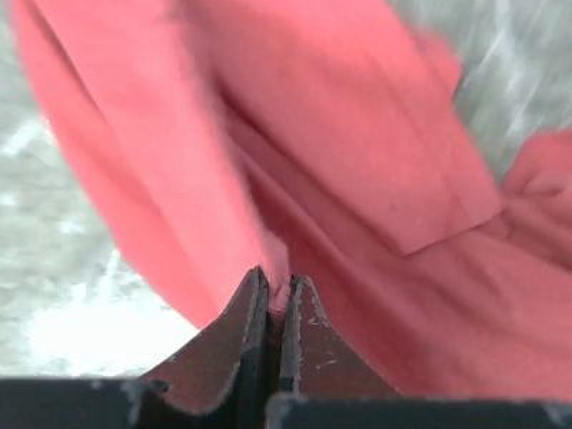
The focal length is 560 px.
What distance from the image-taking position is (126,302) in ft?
1.067

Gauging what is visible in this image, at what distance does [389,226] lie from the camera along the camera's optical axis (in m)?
0.279

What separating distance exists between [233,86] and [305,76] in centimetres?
3.7

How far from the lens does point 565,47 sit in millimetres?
304

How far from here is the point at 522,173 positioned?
0.297 metres

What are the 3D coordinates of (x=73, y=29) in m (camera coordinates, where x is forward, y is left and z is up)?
(0.275, 0.103, 0.090)

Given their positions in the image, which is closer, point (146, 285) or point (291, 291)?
point (291, 291)

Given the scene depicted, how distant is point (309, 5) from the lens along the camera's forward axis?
0.964 ft

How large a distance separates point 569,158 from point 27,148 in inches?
11.84

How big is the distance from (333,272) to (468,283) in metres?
0.067

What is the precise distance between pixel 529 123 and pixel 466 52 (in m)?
0.053

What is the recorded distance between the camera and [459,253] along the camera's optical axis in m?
0.277

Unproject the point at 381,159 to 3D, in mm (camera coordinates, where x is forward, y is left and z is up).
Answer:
(283, -48, 28)

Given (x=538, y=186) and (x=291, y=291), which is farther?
(x=538, y=186)

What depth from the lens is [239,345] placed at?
0.094m

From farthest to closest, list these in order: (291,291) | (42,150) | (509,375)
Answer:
(42,150) → (509,375) → (291,291)

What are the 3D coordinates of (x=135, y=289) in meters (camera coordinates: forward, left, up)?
(0.324, 0.086, -0.043)

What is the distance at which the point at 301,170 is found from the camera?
289 millimetres

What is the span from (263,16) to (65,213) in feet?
0.515

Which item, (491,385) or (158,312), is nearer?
(491,385)

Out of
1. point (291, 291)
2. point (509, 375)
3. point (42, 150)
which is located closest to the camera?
point (291, 291)

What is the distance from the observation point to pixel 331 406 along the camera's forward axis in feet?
0.107

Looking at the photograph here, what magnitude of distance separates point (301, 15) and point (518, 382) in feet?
0.708
